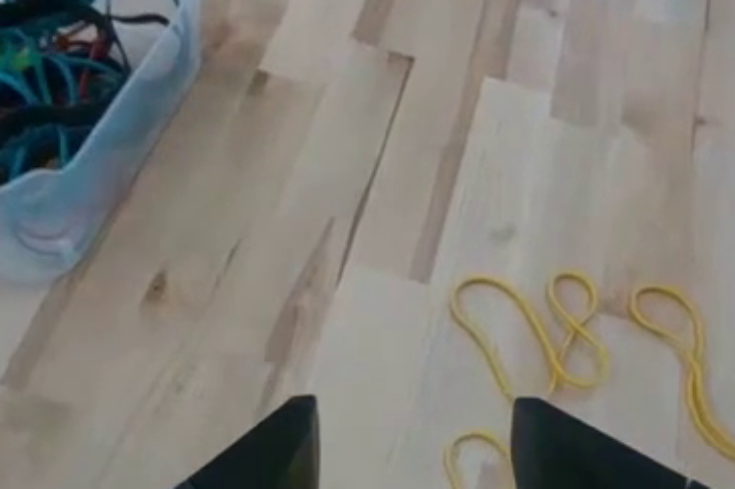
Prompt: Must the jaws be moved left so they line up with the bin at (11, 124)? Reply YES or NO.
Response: YES

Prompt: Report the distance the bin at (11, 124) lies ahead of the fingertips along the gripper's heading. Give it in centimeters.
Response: 22.1cm

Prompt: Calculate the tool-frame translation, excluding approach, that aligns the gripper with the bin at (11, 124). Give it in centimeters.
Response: left by 17.5cm / up by 3.4cm

